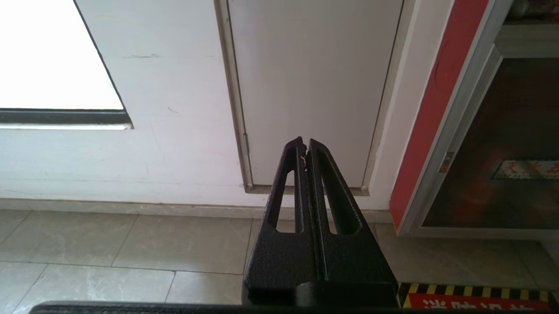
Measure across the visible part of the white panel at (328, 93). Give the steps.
Actual size ≈ 49.6 cm
Endpoints: (240, 93), (382, 93)
Size in the image = 382 - 240 = 142 px
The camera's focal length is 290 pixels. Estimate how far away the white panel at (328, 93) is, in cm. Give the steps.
Distance from the camera = focal length * actual size / size in the image = 290 * 49.6 / 142 = 101.3 cm
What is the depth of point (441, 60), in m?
0.827
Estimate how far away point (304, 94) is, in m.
1.014
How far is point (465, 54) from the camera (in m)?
0.705
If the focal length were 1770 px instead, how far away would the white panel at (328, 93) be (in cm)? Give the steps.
Distance from the camera = focal length * actual size / size in the image = 1770 * 49.6 / 142 = 618.3 cm
